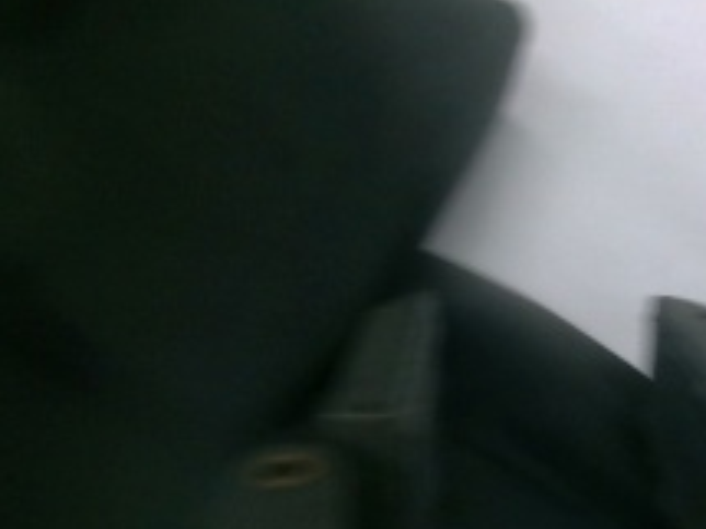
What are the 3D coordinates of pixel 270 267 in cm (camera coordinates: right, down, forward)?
(-1.3, 0.1, 12.3)

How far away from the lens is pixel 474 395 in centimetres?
9.7

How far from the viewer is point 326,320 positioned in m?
0.112

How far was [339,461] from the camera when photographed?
0.224ft

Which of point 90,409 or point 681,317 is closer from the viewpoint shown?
point 681,317

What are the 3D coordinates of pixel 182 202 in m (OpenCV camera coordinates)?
(-0.030, -0.011, 0.139)

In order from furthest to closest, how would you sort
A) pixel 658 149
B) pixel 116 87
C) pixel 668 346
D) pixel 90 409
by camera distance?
pixel 116 87
pixel 658 149
pixel 90 409
pixel 668 346

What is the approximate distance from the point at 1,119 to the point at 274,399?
102mm

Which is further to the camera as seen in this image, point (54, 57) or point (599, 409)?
point (54, 57)

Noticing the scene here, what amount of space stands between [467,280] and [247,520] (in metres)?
0.059

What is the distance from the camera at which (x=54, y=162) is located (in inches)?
6.09

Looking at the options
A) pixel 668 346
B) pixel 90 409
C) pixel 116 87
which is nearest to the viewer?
pixel 668 346

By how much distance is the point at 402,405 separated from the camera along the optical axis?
2.88 inches

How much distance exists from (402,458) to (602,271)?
6.9 centimetres

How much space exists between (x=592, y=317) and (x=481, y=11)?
9.2 cm

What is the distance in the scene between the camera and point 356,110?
0.494 feet

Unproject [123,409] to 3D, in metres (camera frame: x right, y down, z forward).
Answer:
(-0.032, 0.020, 0.106)

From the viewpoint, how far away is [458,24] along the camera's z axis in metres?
0.165

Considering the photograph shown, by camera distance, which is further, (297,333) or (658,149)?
(658,149)

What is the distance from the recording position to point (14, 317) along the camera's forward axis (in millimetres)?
123

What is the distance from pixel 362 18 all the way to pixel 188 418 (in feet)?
0.343

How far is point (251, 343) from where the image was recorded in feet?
0.366
